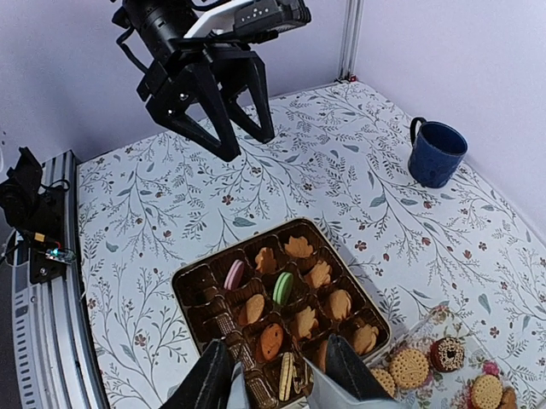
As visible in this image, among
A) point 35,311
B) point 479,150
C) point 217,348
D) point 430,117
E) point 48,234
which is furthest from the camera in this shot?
point 430,117

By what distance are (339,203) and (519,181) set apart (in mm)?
369

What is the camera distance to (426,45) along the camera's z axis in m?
0.49

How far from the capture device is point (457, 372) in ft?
0.86

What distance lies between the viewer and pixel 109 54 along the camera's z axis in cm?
44.7

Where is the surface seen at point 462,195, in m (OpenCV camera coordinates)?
(0.338, -0.013, 0.445)

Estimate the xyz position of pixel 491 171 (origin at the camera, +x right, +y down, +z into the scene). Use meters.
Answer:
(0.435, -0.062, 0.466)

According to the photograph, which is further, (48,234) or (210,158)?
(210,158)

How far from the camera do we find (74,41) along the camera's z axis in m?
0.39

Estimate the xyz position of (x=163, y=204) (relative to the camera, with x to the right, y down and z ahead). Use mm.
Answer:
(-173, 4, 434)

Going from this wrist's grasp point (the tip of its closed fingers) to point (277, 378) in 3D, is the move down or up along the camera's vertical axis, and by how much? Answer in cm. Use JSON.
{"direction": "down", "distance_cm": 11.6}

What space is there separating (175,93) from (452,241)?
419mm

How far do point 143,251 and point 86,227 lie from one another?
0.12m

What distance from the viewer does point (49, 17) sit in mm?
333

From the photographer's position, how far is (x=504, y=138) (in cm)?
41.7

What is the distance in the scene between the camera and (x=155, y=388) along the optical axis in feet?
0.86

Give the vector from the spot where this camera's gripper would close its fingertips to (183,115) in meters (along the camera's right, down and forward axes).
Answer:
(-0.076, -0.124, 0.132)

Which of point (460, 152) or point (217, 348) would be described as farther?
point (460, 152)

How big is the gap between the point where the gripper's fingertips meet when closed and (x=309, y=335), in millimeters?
198

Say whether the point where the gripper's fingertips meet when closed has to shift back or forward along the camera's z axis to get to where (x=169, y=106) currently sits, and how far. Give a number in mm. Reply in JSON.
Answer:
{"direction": "forward", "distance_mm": 120}

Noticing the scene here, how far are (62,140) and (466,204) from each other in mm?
815

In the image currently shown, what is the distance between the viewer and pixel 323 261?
335mm

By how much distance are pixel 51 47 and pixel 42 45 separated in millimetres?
20

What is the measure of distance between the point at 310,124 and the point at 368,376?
53.9 centimetres

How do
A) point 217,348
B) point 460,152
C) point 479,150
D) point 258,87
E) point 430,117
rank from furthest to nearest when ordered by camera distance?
1. point 430,117
2. point 479,150
3. point 460,152
4. point 258,87
5. point 217,348

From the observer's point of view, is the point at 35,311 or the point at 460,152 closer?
the point at 35,311

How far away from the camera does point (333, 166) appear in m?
0.49
